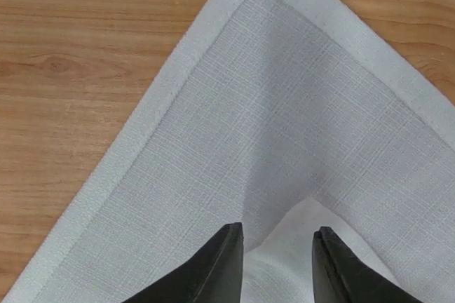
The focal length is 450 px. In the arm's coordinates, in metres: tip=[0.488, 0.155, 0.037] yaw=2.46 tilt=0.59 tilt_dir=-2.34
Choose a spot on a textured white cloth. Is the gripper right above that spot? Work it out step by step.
Textured white cloth: at (291, 135)
Going straight down, the gripper lands at: (274, 217)
Offset right in the image ≈ 0.006 m
Offset up in the image ≈ 0.031 m
Image right, in the arm's axes = (cos(yaw), sin(yaw)) = (cos(2.46), sin(2.46)) = (-0.777, 0.630)
Image up, in the arm's axes = (-sin(yaw), cos(yaw)) = (-0.630, -0.777)
Move = offset right × image right + offset up × image up = 0.006 × (-0.777, 0.630) + 0.031 × (-0.630, -0.777) = (-0.024, -0.020) m
New position = tip + move = (0.488, 0.155) + (-0.024, -0.020) = (0.464, 0.135) m
Length of the move = √((-0.024)² + (-0.020)²) = 0.031 m
Lined up (within 0.02 m)? 0.031 ≥ 0.02, so no
